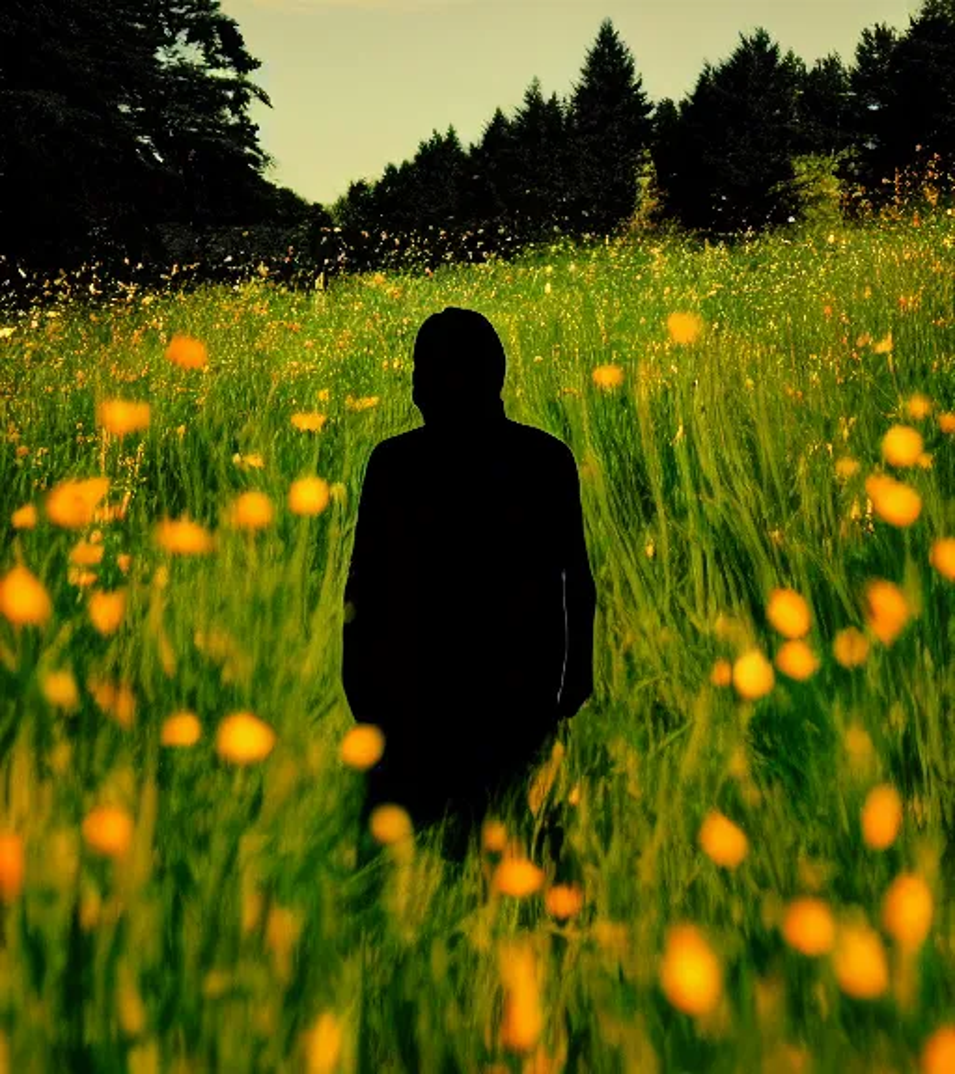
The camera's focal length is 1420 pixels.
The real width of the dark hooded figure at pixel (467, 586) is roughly 0.54 m.
